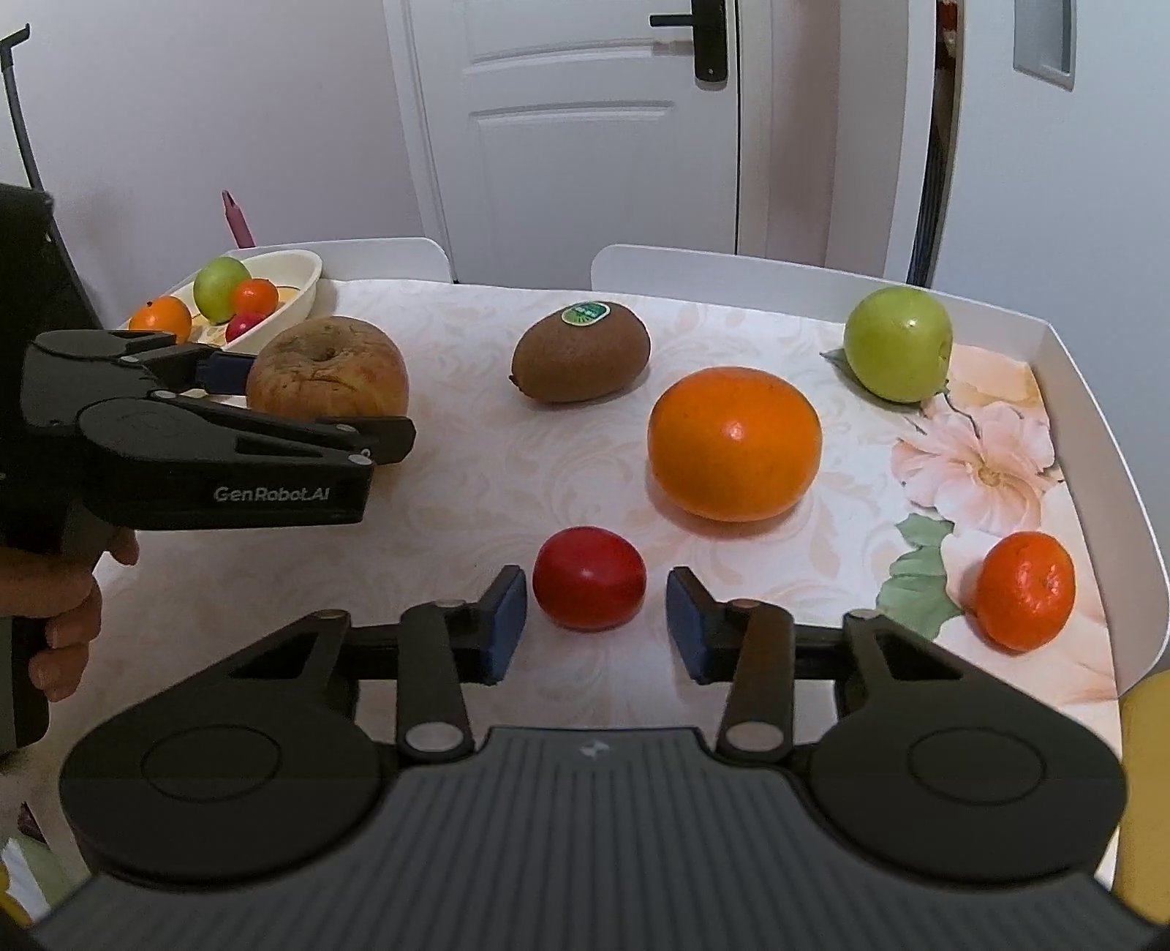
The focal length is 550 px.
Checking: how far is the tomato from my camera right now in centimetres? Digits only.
15.1

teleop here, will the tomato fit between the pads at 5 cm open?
Yes

